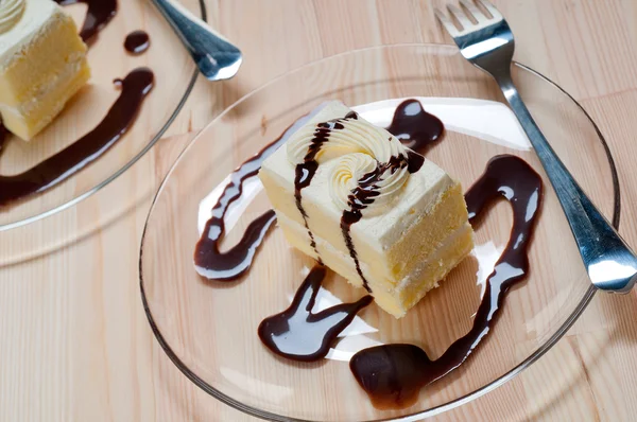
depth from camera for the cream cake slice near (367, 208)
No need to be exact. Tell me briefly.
Close to 580 millimetres.

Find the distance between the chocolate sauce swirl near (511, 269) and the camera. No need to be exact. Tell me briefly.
600 millimetres from the camera.

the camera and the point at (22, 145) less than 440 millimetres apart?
No

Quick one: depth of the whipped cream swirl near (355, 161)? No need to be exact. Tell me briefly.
I'd say 595 millimetres.

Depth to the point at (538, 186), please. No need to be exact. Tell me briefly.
Looks like 622 millimetres.

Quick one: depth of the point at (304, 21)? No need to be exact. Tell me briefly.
Its depth is about 749 millimetres.

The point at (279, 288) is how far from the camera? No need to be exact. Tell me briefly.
That's 631 millimetres.

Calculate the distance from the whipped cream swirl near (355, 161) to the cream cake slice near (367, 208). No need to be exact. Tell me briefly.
The distance is about 27 millimetres.

